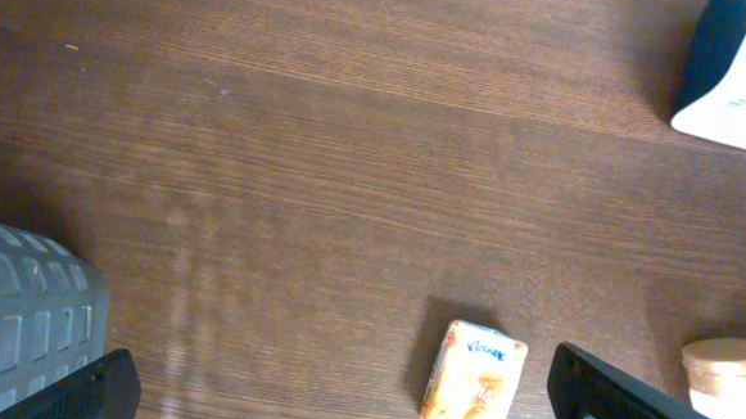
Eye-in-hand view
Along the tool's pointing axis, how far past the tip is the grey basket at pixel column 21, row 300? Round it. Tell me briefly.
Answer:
About 10cm.
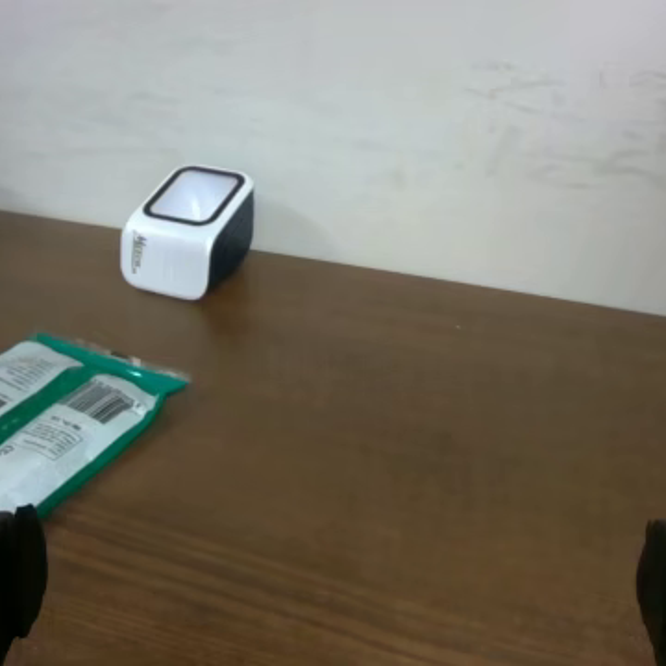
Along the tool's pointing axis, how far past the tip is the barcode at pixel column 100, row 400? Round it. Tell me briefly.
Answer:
About 25cm.
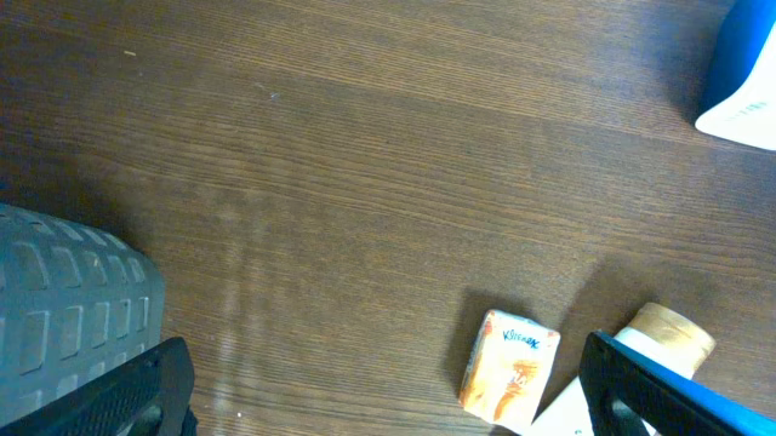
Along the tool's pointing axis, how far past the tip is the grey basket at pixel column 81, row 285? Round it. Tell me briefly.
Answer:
About 10cm.
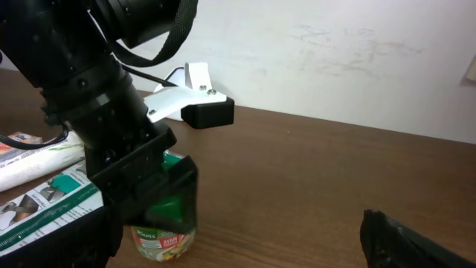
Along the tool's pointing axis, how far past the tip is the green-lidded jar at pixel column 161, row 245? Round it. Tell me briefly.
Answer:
About 9cm.
